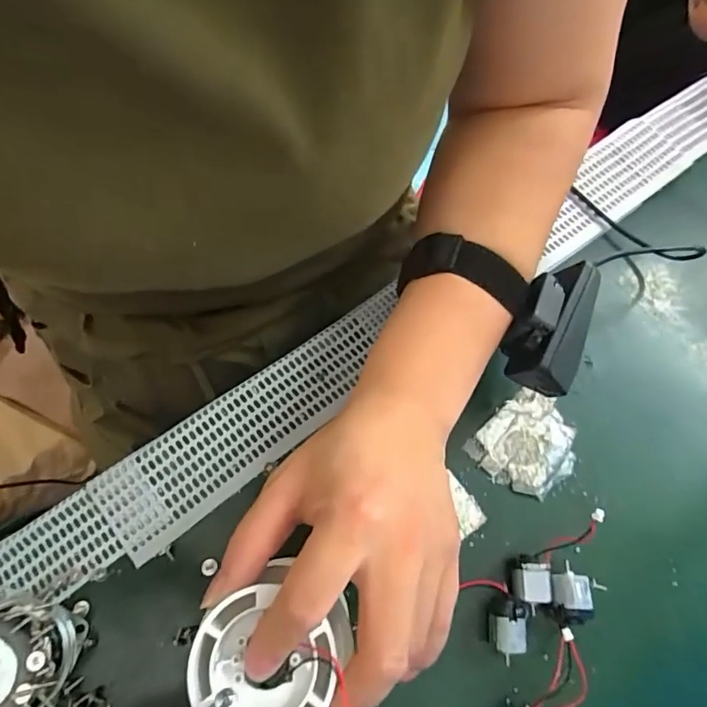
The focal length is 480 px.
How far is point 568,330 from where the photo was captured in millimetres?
254

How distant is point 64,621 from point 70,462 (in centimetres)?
71.6

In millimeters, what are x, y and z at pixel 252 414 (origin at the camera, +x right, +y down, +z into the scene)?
(-61, 37, 292)

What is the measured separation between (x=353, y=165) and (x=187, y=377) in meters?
0.21

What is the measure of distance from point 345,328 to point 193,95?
0.18 metres

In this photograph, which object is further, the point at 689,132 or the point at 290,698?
the point at 689,132

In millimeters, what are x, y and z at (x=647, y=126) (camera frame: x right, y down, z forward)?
(234, -181, 386)

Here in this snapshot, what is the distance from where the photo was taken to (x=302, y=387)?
0.30 m

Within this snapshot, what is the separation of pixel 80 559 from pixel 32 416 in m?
0.70

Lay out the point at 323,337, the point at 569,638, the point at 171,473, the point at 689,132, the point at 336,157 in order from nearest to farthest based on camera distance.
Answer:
the point at 336,157, the point at 569,638, the point at 171,473, the point at 323,337, the point at 689,132

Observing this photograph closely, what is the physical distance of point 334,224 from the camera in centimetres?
20.9

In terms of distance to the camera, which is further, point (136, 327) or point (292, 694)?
point (136, 327)

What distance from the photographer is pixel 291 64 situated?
15.6cm

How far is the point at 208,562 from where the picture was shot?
0.26 metres

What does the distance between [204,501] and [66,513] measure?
7.3cm

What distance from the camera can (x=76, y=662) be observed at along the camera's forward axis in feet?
0.80

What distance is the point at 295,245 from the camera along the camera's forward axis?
0.692 feet

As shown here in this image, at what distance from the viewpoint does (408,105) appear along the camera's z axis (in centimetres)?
18.5

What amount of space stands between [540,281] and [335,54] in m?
0.15

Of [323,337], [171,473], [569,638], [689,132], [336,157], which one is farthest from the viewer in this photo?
[689,132]

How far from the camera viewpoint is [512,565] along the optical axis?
0.886 ft

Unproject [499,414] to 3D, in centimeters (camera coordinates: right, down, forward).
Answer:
(9.1, 3.8, 30.0)

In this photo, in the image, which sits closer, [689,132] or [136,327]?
[136,327]
